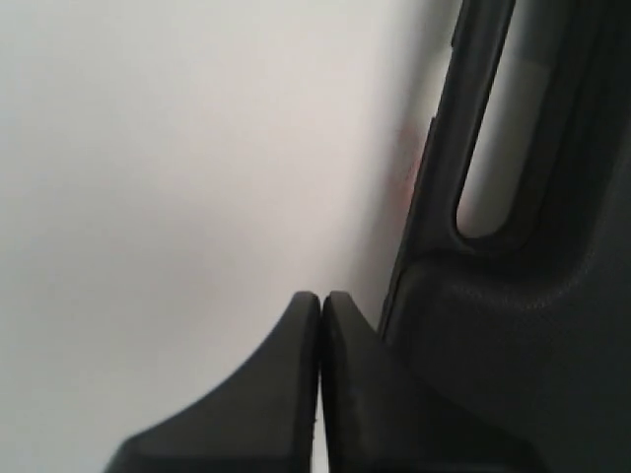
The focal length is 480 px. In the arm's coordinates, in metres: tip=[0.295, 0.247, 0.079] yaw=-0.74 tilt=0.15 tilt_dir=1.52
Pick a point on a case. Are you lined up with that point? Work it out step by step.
Case: pixel (513, 356)
Spot straight below the gripper: (335, 248)
Gap right in the image ~ 0.057 m
Gap up in the image ~ -0.015 m
Image right, in the arm's axes = (cos(yaw), sin(yaw)) = (cos(-0.74), sin(-0.74)) = (0.738, -0.674)
Image up, in the arm's axes = (-sin(yaw), cos(yaw)) = (0.674, 0.738)
Move = gap right * image right + gap up * image up = 0.057 * (0.738, -0.674) + (-0.015) * (0.674, 0.738) = (0.032, -0.049) m
Target = tip + move = (0.295, 0.247) + (0.032, -0.049) = (0.327, 0.198) m
Length of the move = sqrt(0.032**2 + (-0.049)**2) = 0.059 m
Lined up (within 0.02 m)? 0.059 >= 0.02, so no
